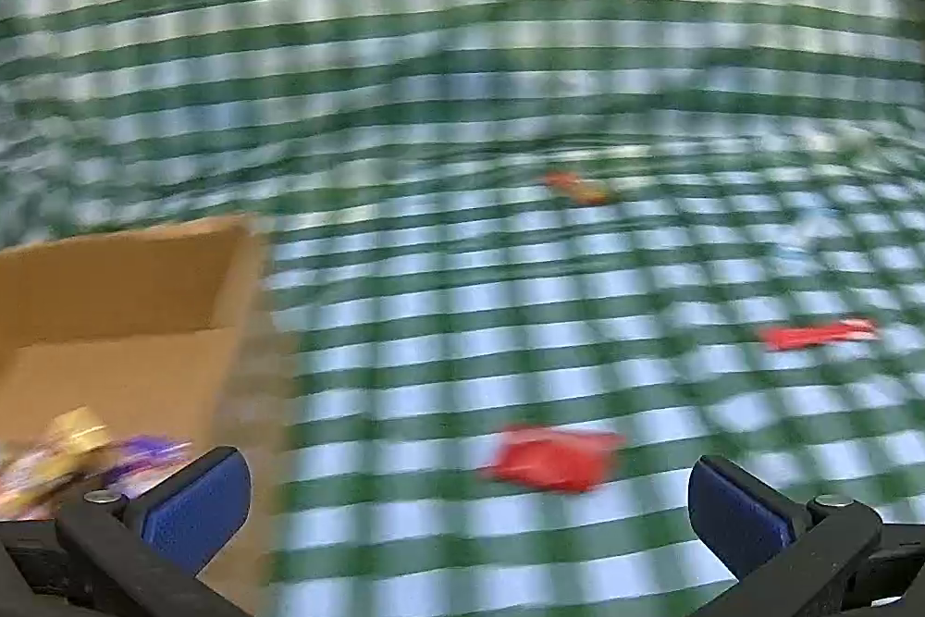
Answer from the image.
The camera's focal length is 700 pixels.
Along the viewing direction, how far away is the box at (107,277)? around 52 centimetres
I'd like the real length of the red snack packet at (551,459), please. around 8 centimetres
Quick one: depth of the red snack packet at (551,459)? around 44 centimetres
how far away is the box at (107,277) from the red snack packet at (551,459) around 38 centimetres
